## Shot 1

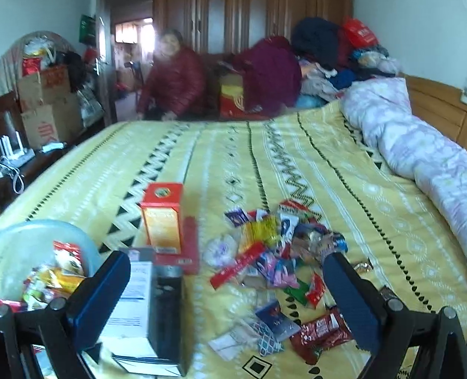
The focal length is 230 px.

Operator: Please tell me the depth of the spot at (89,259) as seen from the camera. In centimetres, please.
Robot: roughly 29.5 cm
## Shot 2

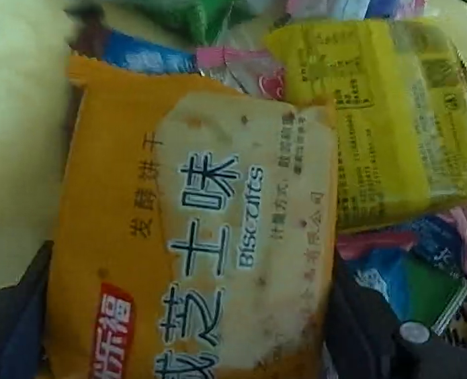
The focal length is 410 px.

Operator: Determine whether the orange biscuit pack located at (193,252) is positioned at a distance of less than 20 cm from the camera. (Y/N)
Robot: Y
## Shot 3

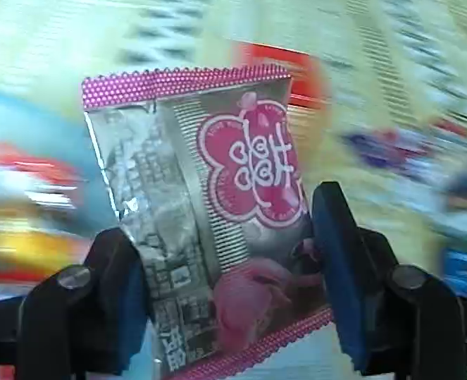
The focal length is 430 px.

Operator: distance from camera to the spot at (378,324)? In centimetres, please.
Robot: roughly 7.7 cm
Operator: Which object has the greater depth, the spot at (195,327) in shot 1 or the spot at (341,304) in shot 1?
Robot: the spot at (195,327) in shot 1
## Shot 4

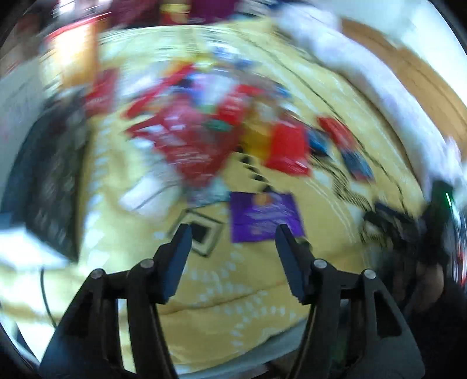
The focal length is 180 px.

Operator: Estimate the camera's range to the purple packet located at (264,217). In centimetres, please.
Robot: roughly 17.6 cm
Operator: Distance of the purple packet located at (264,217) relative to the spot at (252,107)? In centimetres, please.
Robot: roughly 14.5 cm
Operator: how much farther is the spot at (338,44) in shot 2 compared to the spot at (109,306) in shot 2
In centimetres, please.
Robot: roughly 4.7 cm
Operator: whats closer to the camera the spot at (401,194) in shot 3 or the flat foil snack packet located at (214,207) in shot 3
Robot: the flat foil snack packet located at (214,207) in shot 3
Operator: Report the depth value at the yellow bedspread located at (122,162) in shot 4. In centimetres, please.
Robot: roughly 16.9 cm
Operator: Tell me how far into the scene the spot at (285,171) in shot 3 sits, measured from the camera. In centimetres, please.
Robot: roughly 11.5 cm
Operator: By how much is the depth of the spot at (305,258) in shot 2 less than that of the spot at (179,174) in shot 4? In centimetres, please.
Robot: 7.5 cm
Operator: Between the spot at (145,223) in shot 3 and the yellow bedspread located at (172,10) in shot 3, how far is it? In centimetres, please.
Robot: roughly 67.2 cm
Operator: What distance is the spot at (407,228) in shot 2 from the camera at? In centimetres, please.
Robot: roughly 14.0 cm
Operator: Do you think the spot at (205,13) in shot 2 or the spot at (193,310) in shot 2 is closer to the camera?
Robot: the spot at (193,310) in shot 2
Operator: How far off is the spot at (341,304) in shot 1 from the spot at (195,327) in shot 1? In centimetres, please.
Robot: roughly 33.1 cm
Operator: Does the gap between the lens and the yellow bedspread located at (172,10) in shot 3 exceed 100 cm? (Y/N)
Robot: N
